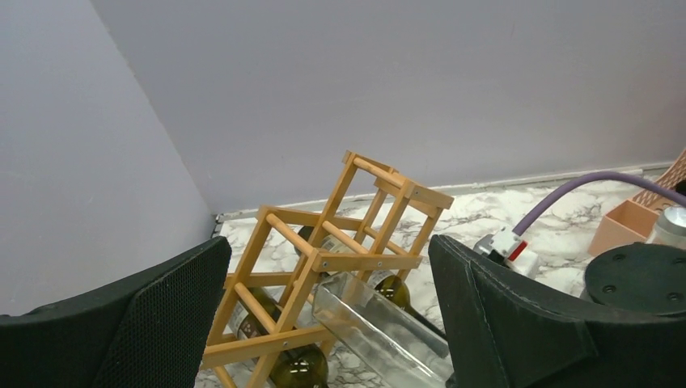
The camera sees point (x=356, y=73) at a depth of 24.7 inches.
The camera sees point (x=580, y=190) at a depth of 28.5 inches.
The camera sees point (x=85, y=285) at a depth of 18.2 inches.
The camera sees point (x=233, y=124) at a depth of 27.3 inches.
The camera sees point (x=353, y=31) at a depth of 22.9 inches.
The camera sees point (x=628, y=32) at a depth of 23.1 inches.
